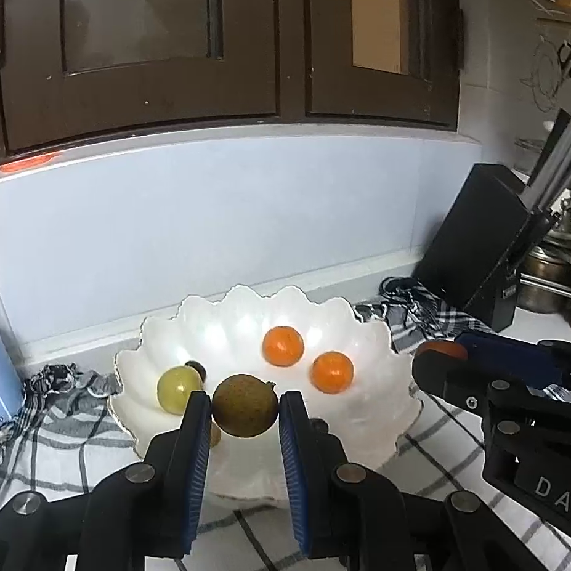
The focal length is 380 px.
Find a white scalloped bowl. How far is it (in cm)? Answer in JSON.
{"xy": [223, 333], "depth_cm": 44.4}
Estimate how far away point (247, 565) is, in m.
0.24
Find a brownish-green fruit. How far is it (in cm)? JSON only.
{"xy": [243, 403], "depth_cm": 12.0}
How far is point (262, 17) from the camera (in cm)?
37.7
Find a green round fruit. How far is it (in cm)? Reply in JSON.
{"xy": [178, 380], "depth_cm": 35.2}
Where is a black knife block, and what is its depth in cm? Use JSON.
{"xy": [465, 267], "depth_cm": 47.2}
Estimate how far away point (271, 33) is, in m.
0.39
